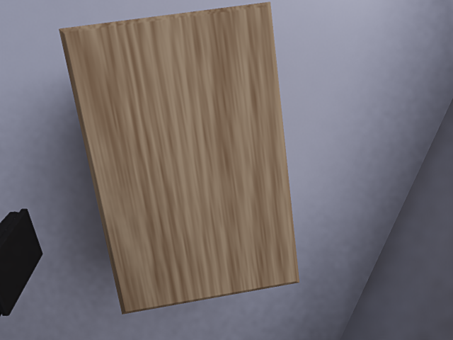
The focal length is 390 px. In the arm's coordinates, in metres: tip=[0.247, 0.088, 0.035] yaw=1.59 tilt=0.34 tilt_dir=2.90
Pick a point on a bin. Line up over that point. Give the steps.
Bin: at (340, 166)
Going straight down, the gripper lands at: (266, 224)
Offset right in the image ~ 0.043 m
Offset up in the image ~ -0.001 m
Image right, in the arm's axes = (cos(yaw), sin(yaw)) = (cos(1.59), sin(1.59)) = (-0.019, 1.000)
Image up, in the arm's axes = (-sin(yaw), cos(yaw)) = (-1.000, -0.019)
Move = offset right * image right + offset up * image up = 0.043 * (-0.019, 1.000) + (-0.001) * (-1.000, -0.019) = (0.000, 0.043) m
Target = tip + move = (0.247, 0.088) + (0.000, 0.043) = (0.247, 0.131) m
Distance to move = sqrt(0.000**2 + 0.043**2) = 0.043 m
Lined up before moving (within 0.02 m)? 0.043 >= 0.02, so no
